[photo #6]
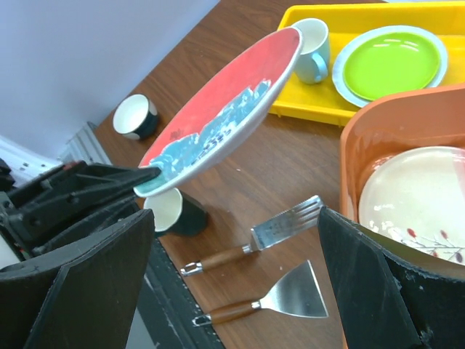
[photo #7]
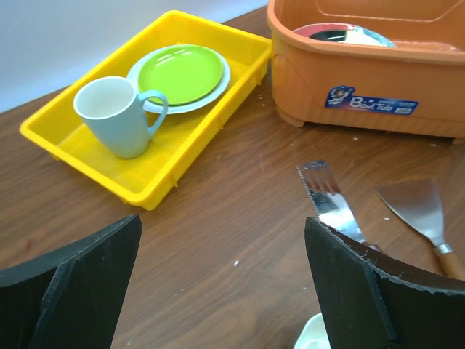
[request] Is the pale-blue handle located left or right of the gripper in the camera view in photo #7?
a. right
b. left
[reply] b. left
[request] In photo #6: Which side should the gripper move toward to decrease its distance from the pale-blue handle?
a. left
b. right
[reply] b. right
